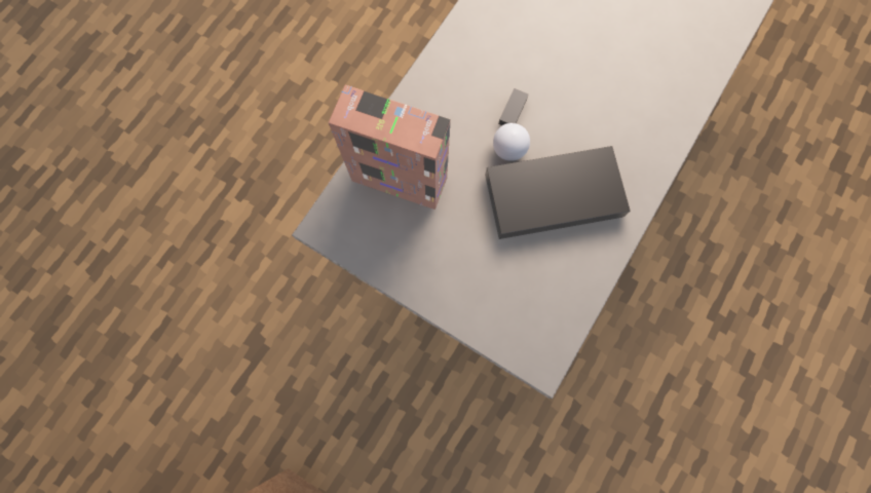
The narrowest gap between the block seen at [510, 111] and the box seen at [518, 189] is 8.3 centimeters.
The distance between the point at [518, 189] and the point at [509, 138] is 9.6 centimeters.
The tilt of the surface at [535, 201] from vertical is 90 degrees.
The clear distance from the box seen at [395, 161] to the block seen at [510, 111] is 15.5 centimeters.
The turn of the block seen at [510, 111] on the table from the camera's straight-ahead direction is 24 degrees.
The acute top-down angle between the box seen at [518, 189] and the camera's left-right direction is 10 degrees.
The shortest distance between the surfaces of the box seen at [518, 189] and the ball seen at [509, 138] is 0.8 centimeters.
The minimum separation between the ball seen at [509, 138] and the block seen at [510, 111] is 1.0 centimeters.
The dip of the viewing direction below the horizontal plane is 76 degrees.
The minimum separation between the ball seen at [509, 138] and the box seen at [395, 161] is 10.2 centimeters.
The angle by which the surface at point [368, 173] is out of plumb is 0 degrees.
